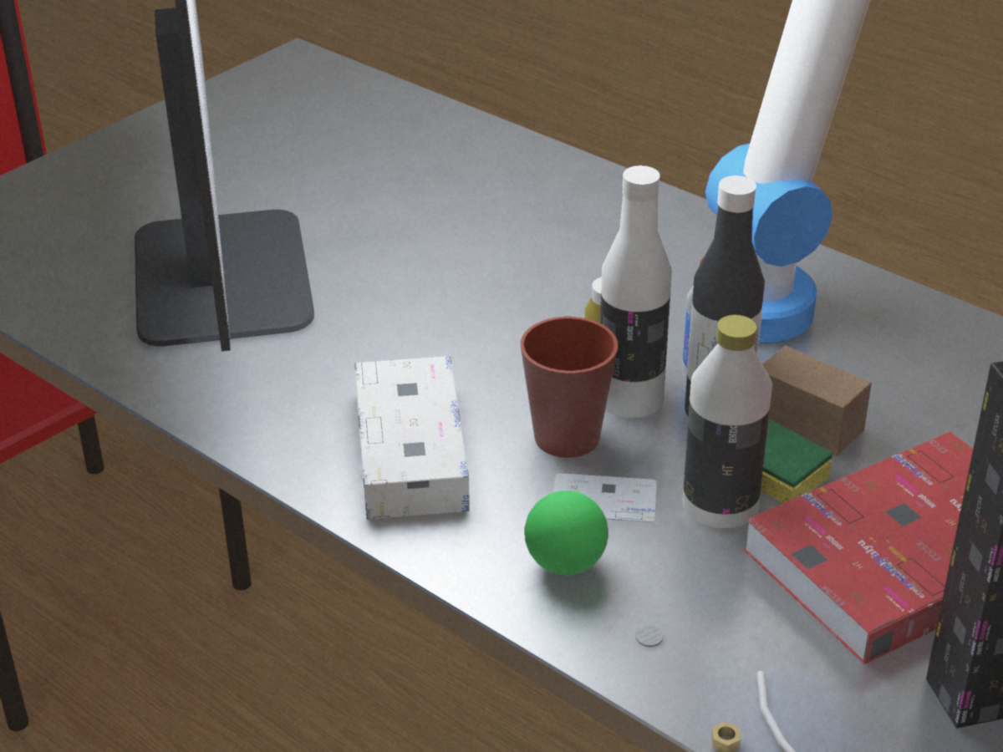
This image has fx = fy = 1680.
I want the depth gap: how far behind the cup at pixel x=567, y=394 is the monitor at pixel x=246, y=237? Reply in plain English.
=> Just about 0.33 metres.
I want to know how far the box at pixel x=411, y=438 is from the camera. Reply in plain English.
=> It's about 1.42 metres away.
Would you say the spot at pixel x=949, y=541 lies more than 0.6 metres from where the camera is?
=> Yep.
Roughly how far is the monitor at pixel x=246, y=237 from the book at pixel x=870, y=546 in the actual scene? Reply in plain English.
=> Close to 0.74 metres.
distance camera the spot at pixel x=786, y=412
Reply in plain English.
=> Its depth is about 1.47 metres.
